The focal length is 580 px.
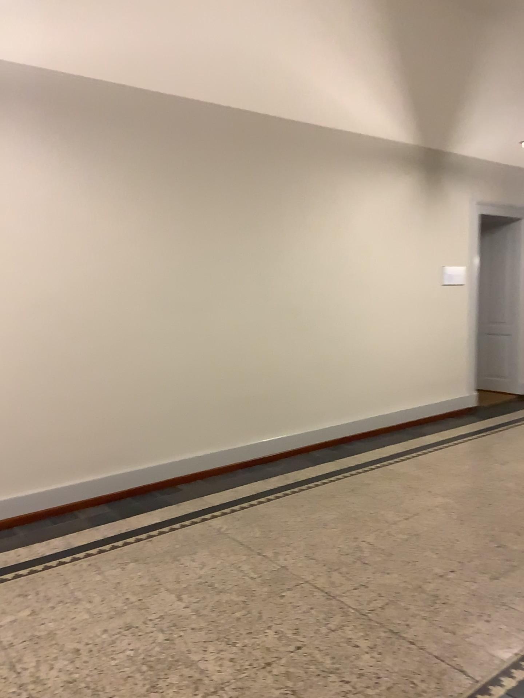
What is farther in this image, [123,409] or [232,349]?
[232,349]

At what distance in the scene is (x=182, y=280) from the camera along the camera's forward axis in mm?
4621

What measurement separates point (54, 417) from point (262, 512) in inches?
62.3

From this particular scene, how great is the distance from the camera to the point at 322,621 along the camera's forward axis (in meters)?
2.67

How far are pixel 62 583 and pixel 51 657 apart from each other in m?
0.62

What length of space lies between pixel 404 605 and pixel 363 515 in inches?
44.1

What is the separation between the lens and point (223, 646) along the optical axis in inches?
98.8

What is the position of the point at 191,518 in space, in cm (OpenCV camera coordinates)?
(-47, 118, 389)

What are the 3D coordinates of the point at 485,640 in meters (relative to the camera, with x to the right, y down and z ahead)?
(0.98, 1.30, 2.53)

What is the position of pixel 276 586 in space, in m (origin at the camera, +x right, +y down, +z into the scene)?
(0.08, 1.26, 2.99)

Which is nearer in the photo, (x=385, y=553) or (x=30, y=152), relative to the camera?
(x=385, y=553)

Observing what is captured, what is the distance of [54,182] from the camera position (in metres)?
3.94

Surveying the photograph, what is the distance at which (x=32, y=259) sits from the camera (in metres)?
3.89

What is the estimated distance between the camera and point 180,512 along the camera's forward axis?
3986 mm

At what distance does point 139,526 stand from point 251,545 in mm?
785

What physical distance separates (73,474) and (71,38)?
3.02m

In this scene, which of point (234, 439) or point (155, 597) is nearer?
point (155, 597)

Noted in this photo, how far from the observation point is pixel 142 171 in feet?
14.2

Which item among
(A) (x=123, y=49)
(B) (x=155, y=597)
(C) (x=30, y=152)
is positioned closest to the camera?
(B) (x=155, y=597)

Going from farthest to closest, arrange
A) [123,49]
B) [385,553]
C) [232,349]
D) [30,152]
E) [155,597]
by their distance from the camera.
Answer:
[232,349] > [123,49] > [30,152] > [385,553] > [155,597]

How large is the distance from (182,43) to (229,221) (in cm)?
139

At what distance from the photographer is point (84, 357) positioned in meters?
4.16

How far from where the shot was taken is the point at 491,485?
14.5 feet
